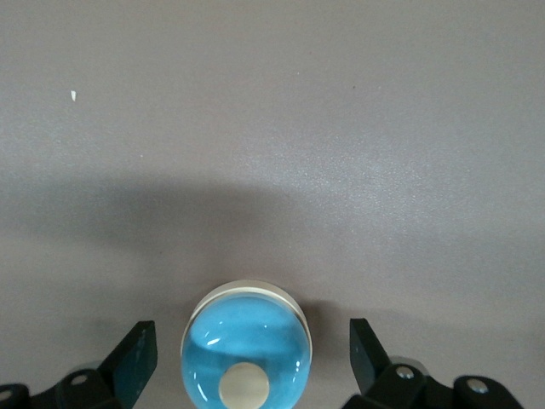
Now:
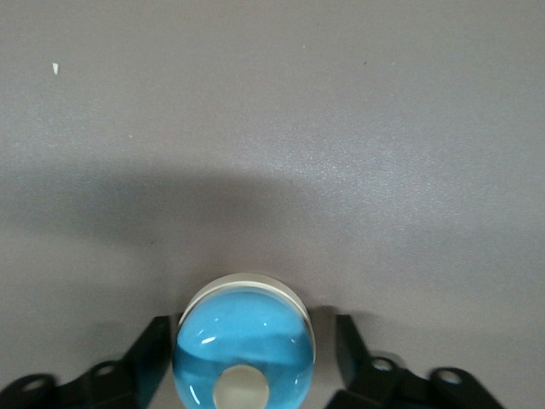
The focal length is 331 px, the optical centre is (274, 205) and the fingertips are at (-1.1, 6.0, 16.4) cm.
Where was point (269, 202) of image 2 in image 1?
[268, 214]
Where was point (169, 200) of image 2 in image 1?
[176, 214]
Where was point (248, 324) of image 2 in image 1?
[250, 327]
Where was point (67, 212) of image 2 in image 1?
[83, 226]
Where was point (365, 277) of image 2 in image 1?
[357, 282]
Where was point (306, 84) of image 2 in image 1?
[301, 107]
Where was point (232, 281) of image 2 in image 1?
[235, 287]
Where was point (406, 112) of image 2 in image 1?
[392, 131]
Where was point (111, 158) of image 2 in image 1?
[124, 175]
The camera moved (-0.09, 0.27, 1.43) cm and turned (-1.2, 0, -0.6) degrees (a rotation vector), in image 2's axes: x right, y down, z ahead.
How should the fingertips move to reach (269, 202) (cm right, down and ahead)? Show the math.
In image 1: (268, 214)
Lens distortion: small
Corrected for the turn = (268, 214) rotated by (1.2, 0, 0.6) degrees = (268, 207)
Disparity in y = 207 - 202 = 5 px, too small to triangulate
Estimated depth ≈ 15.3 cm
Right of the camera = (x - centre x) · depth / focal length = (269 - 274) · 15.3 / 331 = -0.2 cm
Down from the camera = (y - centre y) · depth / focal length = (202 - 205) · 15.3 / 331 = -0.1 cm
Offset = (right, down, depth) - fingertips = (-0.2, -0.1, 15.3) - (-1.1, 6.0, 16.4) = (0.9, -6.1, -1.1) cm
Would the fingertips close on that exact spot? no
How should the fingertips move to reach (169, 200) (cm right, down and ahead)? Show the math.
In image 1: (176, 214)
Lens distortion: small
Corrected for the turn = (176, 214) rotated by (1.2, 0, 0.6) degrees = (176, 206)
Disparity in x = 176 - 169 = 7 px, too small to triangulate
Estimated depth ≈ 15.2 cm
Right of the camera = (x - centre x) · depth / focal length = (169 - 274) · 15.2 / 331 = -4.8 cm
Down from the camera = (y - centre y) · depth / focal length = (200 - 205) · 15.2 / 331 = -0.2 cm
Offset = (right, down, depth) - fingertips = (-4.8, -0.2, 15.2) - (-1.1, 6.0, 16.4) = (-3.7, -6.2, -1.2) cm
Would the fingertips close on that exact spot? no
